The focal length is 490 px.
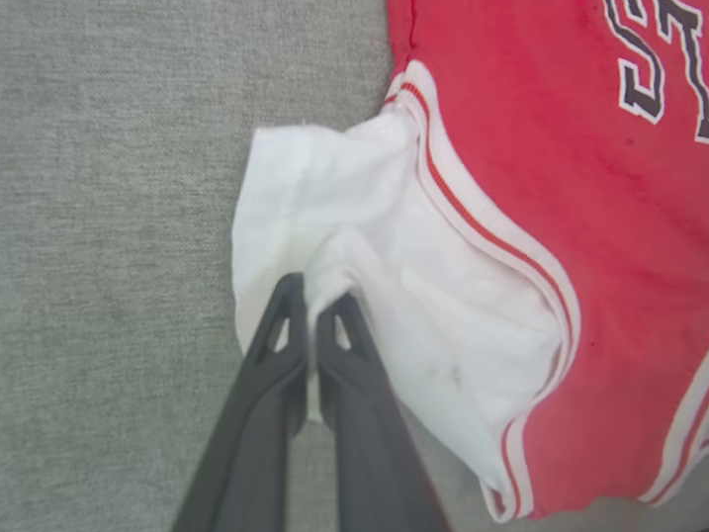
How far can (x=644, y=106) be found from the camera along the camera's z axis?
0.195 m

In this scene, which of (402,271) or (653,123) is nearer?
(402,271)

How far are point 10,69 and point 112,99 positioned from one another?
0.029m

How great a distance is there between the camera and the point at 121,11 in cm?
14.1

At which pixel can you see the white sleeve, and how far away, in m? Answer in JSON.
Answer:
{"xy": [346, 209], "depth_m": 0.144}

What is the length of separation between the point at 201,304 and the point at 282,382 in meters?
0.077

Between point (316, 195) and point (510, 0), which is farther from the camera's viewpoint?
point (510, 0)

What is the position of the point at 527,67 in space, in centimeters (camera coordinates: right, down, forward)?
(6.4, -7.4, 18.1)

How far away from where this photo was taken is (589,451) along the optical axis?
0.176 m

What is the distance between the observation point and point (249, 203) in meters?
0.138

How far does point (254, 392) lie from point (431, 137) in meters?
0.116

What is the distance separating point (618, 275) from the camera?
0.186 metres

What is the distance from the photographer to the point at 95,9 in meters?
0.139

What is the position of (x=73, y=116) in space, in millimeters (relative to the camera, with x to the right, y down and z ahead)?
(-81, -43, 134)

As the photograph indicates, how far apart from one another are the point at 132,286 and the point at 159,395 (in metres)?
0.032

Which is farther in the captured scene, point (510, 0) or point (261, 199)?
point (510, 0)

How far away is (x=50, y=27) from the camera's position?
0.443 feet

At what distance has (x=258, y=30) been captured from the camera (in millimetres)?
154
